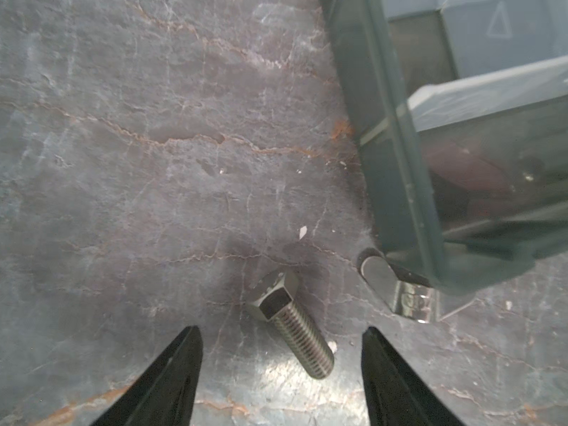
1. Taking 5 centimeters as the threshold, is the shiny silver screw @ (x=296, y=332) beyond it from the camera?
Yes
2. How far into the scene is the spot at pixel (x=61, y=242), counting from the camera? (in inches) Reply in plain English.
From the viewpoint of this photo, the spot at pixel (x=61, y=242) is 4.6 inches away.
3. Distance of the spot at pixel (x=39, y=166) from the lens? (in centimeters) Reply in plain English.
The camera sees the spot at pixel (x=39, y=166) at a depth of 11.8 centimeters.
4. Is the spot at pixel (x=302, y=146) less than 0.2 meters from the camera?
Yes
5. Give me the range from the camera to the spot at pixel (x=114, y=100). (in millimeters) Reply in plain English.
Seen from the camera, the spot at pixel (x=114, y=100) lies at a depth of 123 millimeters.
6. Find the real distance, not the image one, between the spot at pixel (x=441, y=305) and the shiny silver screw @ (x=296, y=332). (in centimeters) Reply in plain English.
Taking depth into account, the spot at pixel (x=441, y=305) and the shiny silver screw @ (x=296, y=332) are 8.5 centimeters apart.
